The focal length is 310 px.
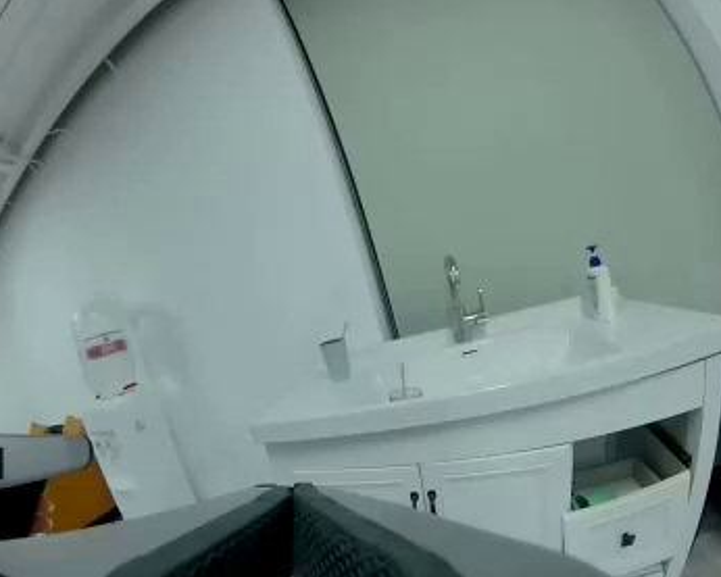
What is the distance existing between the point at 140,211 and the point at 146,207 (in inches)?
2.11

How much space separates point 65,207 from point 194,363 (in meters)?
1.478

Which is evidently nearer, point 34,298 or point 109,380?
point 109,380

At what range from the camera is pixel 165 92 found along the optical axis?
123.1cm

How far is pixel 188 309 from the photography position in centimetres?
124.9

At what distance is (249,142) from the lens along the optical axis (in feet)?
3.712

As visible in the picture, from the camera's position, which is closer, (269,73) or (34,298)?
(269,73)

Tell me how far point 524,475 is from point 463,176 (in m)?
0.910

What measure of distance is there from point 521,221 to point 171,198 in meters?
1.397

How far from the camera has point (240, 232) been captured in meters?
1.162

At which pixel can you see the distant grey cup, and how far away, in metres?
(340,357), 0.886 metres

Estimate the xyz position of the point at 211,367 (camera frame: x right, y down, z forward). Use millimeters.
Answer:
(-645, 341, 1235)

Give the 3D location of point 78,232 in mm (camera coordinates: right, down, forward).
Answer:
(-1696, -408, 1459)

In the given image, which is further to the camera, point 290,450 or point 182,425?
point 182,425

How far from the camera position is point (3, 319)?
1963 mm

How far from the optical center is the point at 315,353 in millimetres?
1107

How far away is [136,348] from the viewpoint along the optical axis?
51.79 inches

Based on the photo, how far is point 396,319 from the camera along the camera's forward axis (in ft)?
3.736
